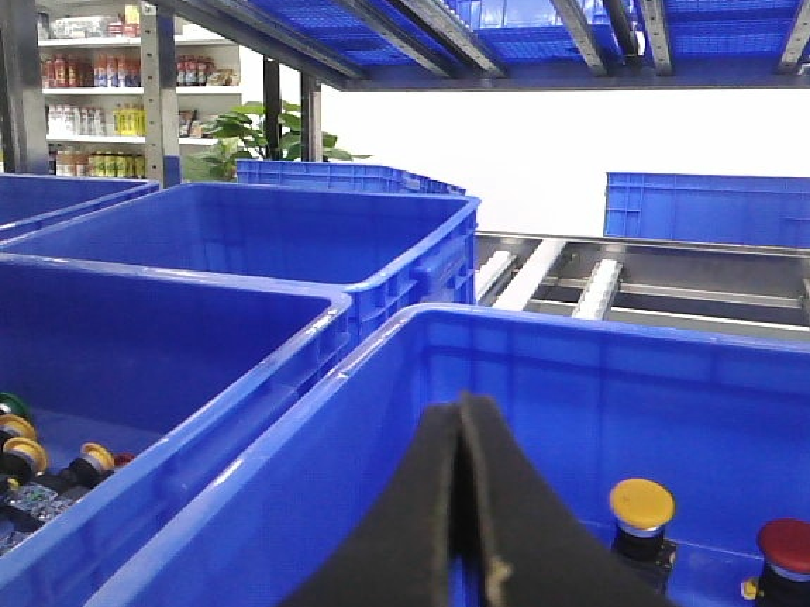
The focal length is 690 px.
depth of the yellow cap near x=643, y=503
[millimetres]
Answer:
Looks like 421 millimetres.
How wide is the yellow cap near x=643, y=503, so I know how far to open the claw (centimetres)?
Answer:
It measures about 3.7 centimetres.
